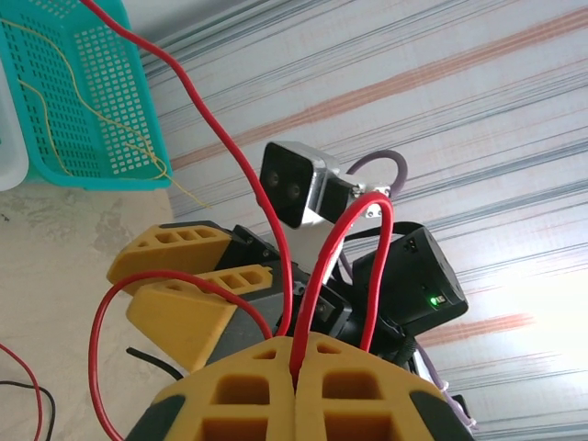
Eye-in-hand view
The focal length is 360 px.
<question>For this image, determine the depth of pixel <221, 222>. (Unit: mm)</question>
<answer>~834 millimetres</answer>
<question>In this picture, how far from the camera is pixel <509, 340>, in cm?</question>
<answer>~72.0 centimetres</answer>
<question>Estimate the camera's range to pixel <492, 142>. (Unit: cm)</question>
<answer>~70.0 centimetres</answer>
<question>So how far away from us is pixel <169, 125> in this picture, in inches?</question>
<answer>~33.2 inches</answer>
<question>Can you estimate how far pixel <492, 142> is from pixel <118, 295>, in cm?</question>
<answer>~73.6 centimetres</answer>
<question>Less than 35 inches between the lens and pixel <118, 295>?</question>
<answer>yes</answer>
